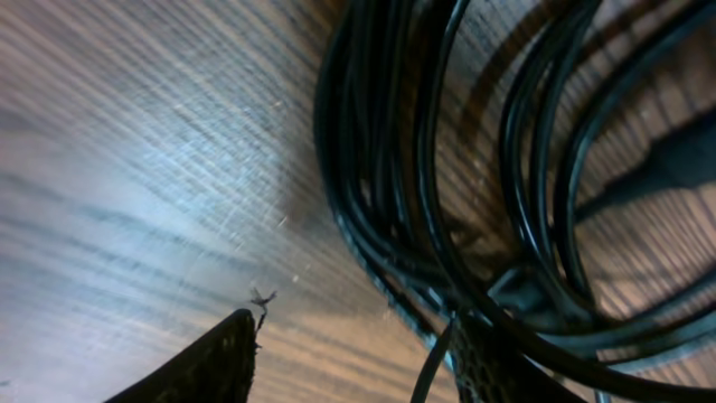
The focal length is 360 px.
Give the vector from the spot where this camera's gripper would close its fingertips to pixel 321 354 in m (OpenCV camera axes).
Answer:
(-0.014, 0.027, 0.050)

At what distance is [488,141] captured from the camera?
96 mm

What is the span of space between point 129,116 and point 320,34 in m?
0.053

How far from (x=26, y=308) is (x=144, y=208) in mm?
69

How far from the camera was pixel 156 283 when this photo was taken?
123mm

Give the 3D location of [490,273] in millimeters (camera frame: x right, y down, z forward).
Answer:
(44, 24, 121)

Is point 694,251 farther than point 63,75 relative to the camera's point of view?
Yes

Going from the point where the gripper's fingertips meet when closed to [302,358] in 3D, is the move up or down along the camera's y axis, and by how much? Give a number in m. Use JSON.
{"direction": "down", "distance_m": 0.030}

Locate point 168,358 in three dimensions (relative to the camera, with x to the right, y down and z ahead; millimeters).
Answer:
(-77, 63, 145)

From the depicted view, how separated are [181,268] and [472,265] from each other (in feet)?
0.314

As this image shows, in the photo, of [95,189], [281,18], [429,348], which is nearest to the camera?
[281,18]

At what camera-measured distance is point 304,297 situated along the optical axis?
12.7cm

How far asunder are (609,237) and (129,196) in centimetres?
14.7

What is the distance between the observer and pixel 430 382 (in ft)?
0.508

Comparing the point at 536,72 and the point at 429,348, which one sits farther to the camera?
the point at 429,348

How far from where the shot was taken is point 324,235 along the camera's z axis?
0.369 ft

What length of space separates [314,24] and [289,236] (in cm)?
6.1

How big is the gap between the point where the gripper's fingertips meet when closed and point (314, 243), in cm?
3.1

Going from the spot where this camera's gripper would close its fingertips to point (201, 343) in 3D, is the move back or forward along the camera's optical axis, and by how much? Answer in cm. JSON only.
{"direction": "back", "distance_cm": 2.2}

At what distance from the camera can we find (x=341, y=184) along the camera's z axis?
3.85 inches

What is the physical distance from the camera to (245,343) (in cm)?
8.8

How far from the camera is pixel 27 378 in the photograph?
0.496 feet

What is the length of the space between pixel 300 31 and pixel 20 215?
0.100 meters

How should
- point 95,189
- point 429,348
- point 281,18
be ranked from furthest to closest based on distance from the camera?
point 429,348 > point 95,189 > point 281,18

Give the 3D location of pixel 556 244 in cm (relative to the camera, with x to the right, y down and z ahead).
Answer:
(6.0, 1.3, 11.0)

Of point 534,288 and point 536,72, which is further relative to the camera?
point 534,288

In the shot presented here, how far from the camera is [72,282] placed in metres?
0.122
